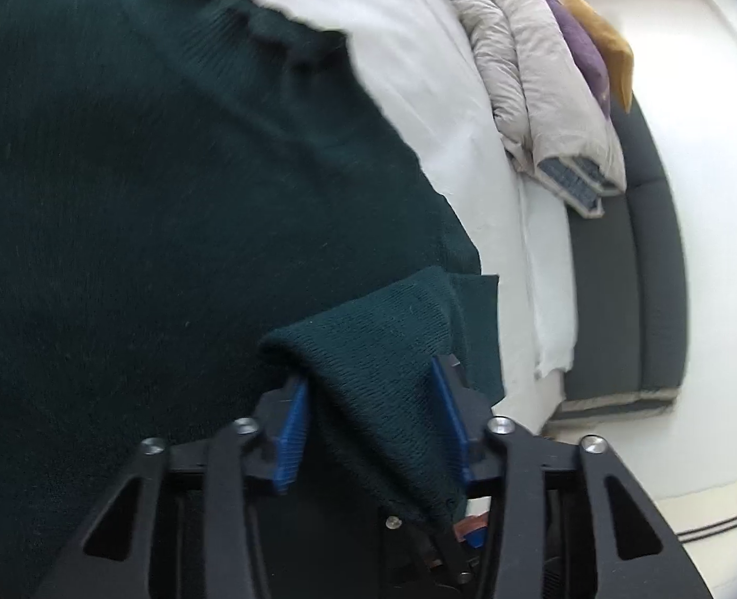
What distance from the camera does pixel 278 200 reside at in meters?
0.180

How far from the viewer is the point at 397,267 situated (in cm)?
25.2

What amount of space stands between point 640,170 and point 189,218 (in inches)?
67.72

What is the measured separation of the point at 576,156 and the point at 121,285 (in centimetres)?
91.2

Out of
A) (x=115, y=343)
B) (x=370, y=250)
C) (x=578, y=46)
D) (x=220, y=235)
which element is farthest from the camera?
(x=578, y=46)

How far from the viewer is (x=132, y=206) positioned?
0.390 ft

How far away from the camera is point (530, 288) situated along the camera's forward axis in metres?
0.847

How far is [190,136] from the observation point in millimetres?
139

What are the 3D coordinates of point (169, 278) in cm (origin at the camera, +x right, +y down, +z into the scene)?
(-9.3, -0.9, 13.1)

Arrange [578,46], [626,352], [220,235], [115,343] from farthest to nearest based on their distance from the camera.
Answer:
[626,352] → [578,46] → [220,235] → [115,343]

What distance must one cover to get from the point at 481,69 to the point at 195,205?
0.955 m

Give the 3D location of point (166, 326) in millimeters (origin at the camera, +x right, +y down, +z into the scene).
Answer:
(-93, 13, 128)

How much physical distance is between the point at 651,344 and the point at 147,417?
177.2 centimetres

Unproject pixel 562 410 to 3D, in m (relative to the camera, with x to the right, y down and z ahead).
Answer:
(1.009, 0.596, 1.410)

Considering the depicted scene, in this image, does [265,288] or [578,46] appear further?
[578,46]

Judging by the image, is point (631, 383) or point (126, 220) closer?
point (126, 220)

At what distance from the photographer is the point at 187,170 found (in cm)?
14.0

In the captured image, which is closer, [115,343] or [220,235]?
[115,343]

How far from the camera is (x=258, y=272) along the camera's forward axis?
16.6 centimetres

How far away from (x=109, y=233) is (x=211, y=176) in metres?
0.064

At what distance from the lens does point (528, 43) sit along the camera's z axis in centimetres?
63.6

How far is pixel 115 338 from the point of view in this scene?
0.109 meters

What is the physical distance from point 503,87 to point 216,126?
0.879m
